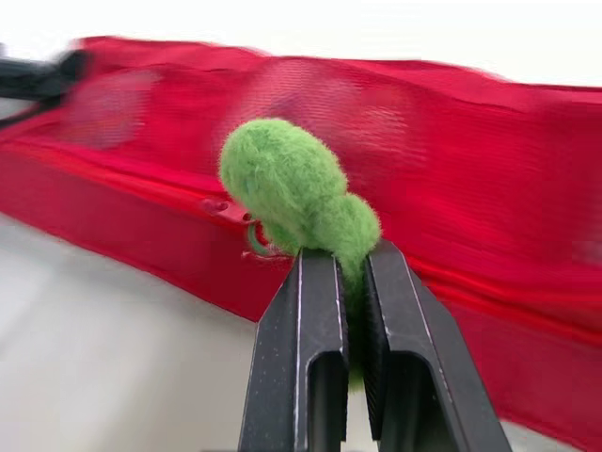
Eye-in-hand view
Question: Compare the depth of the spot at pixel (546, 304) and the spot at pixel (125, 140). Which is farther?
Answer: spot at pixel (125, 140)

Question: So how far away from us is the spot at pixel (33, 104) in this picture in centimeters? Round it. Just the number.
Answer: 26

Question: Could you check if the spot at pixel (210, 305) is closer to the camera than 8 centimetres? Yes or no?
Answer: No

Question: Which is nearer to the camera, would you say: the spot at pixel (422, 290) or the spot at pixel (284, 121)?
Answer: spot at pixel (422, 290)

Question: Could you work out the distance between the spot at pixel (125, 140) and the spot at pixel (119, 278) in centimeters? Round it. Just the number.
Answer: 8

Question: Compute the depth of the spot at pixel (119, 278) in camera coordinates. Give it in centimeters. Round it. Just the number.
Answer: 17

